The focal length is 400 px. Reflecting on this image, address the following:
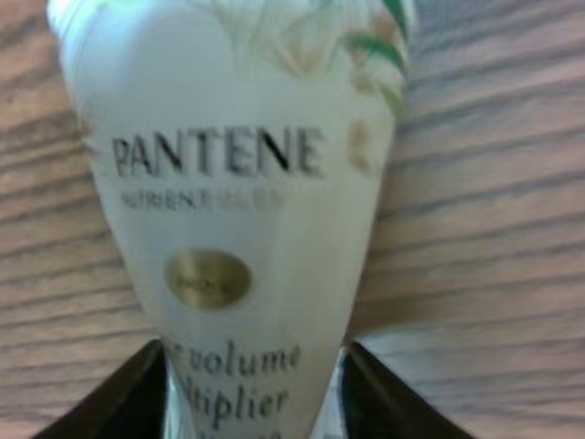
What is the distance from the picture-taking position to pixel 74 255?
0.103 m

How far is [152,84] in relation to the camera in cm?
5.9

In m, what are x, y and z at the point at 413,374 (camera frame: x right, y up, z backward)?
(0.033, -0.042, -0.111)

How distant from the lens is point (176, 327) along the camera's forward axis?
7.4 cm

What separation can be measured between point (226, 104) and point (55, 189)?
65 mm

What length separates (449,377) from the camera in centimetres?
11.1

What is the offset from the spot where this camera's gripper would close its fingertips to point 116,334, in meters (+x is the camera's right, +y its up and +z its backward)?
(-0.041, 0.001, -0.015)

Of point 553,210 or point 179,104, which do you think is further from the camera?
point 553,210

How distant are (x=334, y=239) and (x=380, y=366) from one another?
2.7 cm

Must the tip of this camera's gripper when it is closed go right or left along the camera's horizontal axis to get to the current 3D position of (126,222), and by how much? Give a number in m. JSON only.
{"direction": "left", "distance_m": 0.021}

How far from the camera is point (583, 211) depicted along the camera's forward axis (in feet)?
0.318

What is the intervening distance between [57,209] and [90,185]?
0.012m

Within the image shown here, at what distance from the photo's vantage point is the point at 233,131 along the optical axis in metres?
0.060

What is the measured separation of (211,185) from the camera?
0.063m

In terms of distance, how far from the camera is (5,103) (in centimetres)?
9.1

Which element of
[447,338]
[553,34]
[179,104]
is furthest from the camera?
[447,338]

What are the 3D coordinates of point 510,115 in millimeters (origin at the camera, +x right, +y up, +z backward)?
(47, 23, -91)

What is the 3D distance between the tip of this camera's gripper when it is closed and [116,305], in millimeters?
43

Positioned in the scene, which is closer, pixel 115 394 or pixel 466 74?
pixel 115 394

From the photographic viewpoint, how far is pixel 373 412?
0.073 metres

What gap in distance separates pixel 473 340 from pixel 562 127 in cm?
5.5

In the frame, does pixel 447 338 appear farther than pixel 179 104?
Yes

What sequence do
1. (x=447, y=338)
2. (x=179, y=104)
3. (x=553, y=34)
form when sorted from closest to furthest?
(x=179, y=104) < (x=553, y=34) < (x=447, y=338)

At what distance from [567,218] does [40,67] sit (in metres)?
0.129

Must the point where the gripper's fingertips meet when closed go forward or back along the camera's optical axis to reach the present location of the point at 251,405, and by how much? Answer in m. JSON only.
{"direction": "back", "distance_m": 0.017}

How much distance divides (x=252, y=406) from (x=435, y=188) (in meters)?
0.063

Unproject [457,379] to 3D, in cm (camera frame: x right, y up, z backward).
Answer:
(4.4, -4.3, -11.1)
